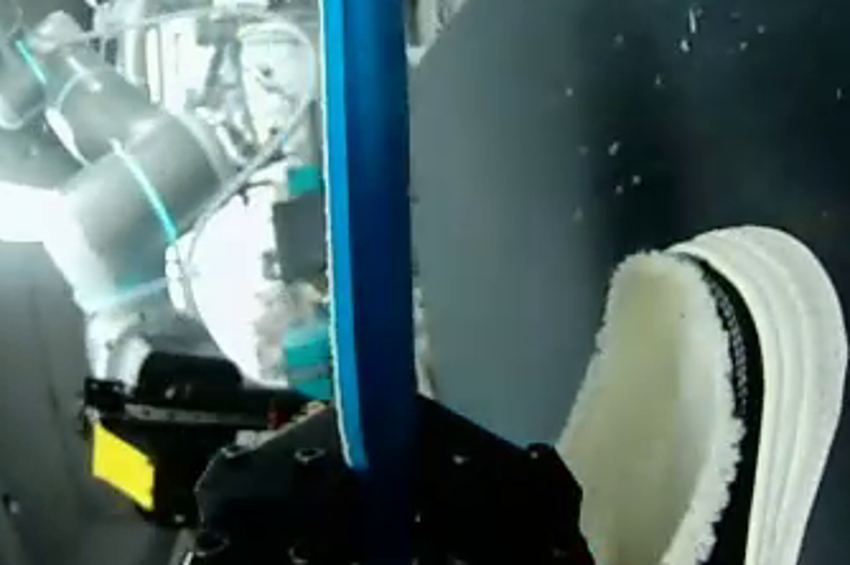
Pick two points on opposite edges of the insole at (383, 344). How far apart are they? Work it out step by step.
Real size ≈ 1.2 cm
Endpoints: (333, 347), (414, 343)
Size in the image = sqrt((414 - 333)^2 + (347 - 343)^2) = 81 px
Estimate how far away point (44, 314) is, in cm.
362.9
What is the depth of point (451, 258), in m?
0.533
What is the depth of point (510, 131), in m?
0.342
